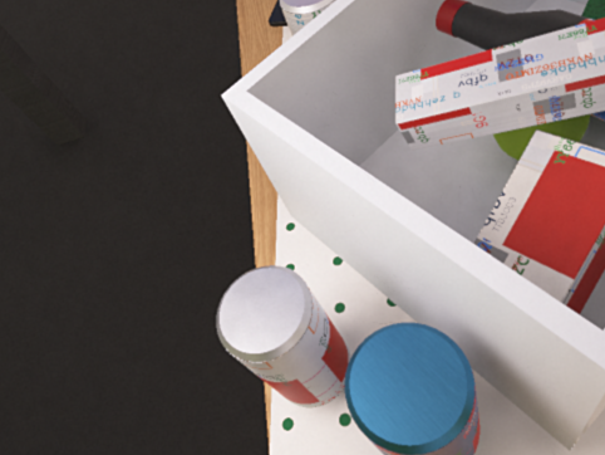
- Let me check the distance from the spot at pixel x=570, y=244 to the box located at x=564, y=215. Use cm.
- approx. 1.9 centimeters
- Let me check the distance from the can located at x=414, y=400 to the spot at pixel x=495, y=365. Use cm.
- approx. 8.0 centimeters
- Let me check the distance from the spot at pixel x=437, y=421 to the spot at pixel x=94, y=157. Use cm.
- approx. 166.4 centimeters
- Let me check the distance from the spot at pixel x=229, y=5 to the spot at pixel x=316, y=210. Use cm.
- approx. 179.3 centimeters
